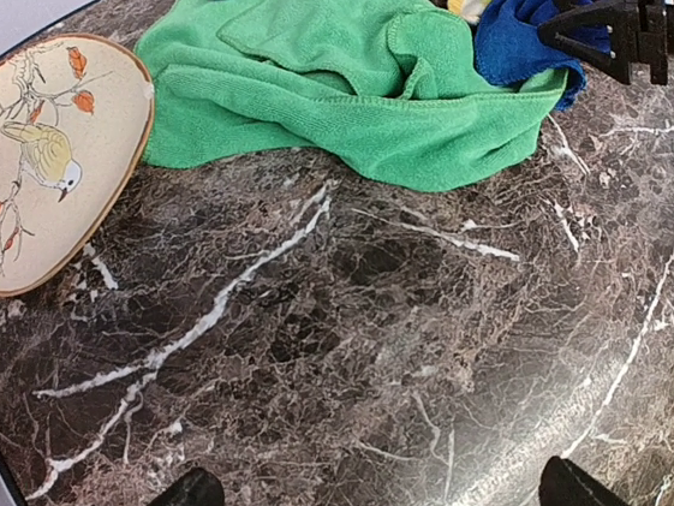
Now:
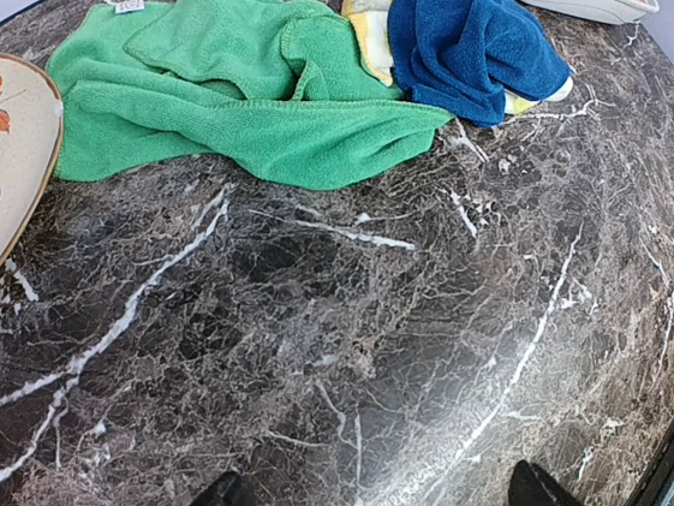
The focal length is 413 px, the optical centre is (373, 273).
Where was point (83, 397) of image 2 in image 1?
[160, 393]
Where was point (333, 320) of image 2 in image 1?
[435, 330]
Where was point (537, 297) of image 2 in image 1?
[633, 317]
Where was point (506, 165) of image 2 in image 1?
[606, 178]
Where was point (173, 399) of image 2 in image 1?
[260, 403]
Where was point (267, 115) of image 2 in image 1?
[376, 114]
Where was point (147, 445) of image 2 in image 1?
[226, 448]
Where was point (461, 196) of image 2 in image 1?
[565, 208]
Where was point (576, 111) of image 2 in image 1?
[669, 126]
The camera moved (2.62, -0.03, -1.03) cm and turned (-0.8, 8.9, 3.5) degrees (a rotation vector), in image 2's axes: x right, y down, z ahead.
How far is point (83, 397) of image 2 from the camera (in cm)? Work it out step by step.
Same point in image 1: (160, 393)
Lens distortion: too large to triangulate
Estimated depth ≈ 19.7 cm
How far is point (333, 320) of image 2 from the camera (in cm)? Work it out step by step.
Same point in image 1: (435, 330)
Lens distortion: small
With the camera's turn undone = (435, 330) rotated by (0.8, -8.9, -3.5) degrees = (374, 322)
Disparity in x = 374 - 333 = 41 px
Pixels from centre = 374 - 373 = 1 px
Depth = (focal length · move right - pixels from centre · move ahead) / disparity = (413 · 2.62 - 1 · (-1.03)) / 41 = (1082.06 - (-1.03)) / 41 = 1083.09 / 41 = 26.4 cm
